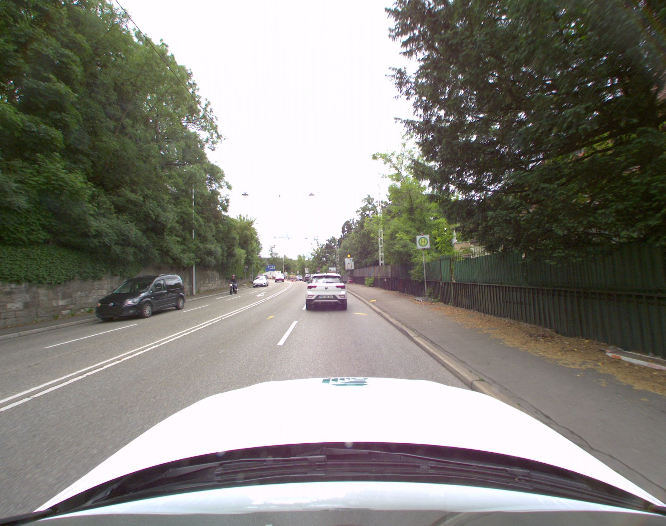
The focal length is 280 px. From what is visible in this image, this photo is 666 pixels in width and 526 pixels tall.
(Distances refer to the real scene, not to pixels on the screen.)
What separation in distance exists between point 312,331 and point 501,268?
17.6ft

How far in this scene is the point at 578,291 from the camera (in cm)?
510

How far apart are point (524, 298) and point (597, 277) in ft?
6.22

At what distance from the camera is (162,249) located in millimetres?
18864

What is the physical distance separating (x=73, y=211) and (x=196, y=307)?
6567 mm

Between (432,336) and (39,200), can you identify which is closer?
(432,336)

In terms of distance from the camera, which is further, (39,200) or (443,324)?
(39,200)

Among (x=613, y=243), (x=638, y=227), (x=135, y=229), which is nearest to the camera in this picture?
(x=638, y=227)

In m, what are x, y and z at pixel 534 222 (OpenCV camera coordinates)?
(3.25, -0.64, 4.44)

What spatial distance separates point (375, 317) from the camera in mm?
9748

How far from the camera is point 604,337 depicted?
4598mm

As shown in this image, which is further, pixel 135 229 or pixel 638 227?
pixel 135 229

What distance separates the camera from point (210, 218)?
26.4m

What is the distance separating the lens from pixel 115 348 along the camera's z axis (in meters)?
6.35

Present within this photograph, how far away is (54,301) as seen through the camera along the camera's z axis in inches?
473

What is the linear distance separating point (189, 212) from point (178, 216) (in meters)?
1.11

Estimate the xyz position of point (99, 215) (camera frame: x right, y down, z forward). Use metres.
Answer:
(-11.51, -2.32, 14.36)

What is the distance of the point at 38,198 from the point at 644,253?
16.7 metres

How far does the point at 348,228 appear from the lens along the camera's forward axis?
73.8 metres

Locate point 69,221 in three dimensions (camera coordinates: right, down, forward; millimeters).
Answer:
(-12138, -1856, 13432)

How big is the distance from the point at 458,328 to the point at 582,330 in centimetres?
226

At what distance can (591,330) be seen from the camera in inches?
188

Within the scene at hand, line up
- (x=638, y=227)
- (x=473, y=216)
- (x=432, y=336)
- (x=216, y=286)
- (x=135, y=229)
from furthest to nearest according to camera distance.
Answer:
(x=216, y=286), (x=135, y=229), (x=473, y=216), (x=432, y=336), (x=638, y=227)
